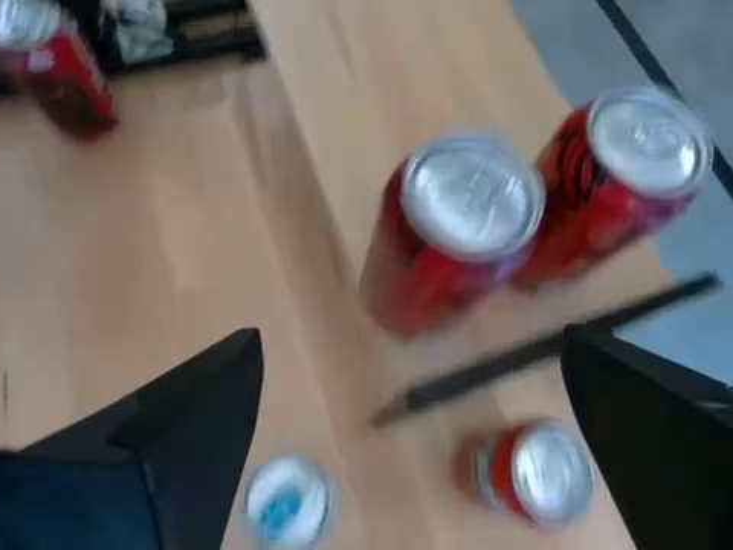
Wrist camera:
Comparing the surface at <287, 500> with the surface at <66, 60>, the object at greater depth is the surface at <66, 60>.
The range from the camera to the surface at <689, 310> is 141.7 centimetres.
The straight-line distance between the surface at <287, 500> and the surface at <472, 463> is 14.8 centimetres.
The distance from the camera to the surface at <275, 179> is 48.4 centimetres.
